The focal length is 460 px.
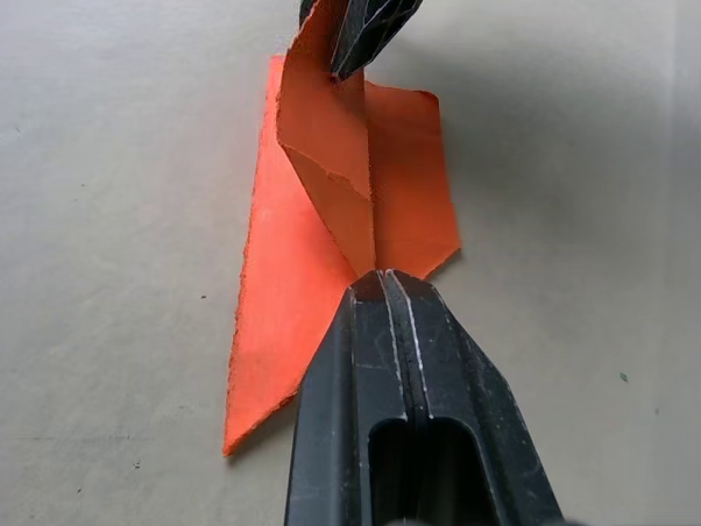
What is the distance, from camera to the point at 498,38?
9.26 inches

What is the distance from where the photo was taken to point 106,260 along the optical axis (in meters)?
0.12

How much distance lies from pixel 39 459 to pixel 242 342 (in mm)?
49

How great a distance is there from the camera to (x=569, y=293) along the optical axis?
16.1cm

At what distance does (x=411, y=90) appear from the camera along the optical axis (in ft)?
0.64

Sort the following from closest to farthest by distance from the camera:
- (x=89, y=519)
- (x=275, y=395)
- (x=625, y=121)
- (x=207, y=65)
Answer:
1. (x=89, y=519)
2. (x=275, y=395)
3. (x=207, y=65)
4. (x=625, y=121)

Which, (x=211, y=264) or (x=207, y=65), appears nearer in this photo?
(x=211, y=264)

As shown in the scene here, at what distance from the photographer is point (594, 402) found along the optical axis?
0.460ft

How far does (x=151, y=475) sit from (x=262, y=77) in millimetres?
139

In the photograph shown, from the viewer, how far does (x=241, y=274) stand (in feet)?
0.42

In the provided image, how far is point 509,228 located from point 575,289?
0.103 ft

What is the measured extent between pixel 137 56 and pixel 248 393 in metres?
0.13

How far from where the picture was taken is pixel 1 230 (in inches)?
4.59

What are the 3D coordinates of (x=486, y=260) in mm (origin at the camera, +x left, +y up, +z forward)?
(-47, 1, 158)

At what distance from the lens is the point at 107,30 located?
0.16m

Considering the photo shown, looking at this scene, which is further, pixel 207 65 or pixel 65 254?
pixel 207 65

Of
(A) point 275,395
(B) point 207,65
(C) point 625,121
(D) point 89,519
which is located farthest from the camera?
(C) point 625,121

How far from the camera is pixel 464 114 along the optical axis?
197mm

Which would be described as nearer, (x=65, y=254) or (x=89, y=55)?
(x=65, y=254)

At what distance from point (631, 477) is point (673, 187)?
144mm

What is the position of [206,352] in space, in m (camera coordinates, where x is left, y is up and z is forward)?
(0.036, -0.022, 0.115)

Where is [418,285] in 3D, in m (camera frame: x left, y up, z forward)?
(-0.012, -0.004, 0.080)

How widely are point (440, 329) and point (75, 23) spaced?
0.17m
